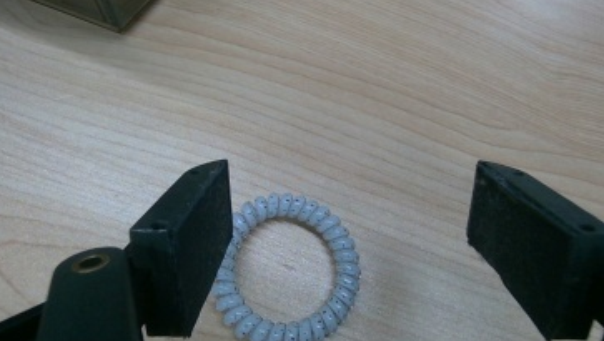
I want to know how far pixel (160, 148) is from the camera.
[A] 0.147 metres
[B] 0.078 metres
A
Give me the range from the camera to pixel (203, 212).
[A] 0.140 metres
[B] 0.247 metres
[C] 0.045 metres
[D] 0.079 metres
D
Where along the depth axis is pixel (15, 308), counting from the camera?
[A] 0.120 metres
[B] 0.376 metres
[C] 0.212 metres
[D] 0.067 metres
A
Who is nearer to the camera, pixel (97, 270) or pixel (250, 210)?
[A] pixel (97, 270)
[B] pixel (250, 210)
A
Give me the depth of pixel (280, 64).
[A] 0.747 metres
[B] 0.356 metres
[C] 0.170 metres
C
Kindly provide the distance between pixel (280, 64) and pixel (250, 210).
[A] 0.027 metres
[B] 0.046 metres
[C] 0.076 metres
C
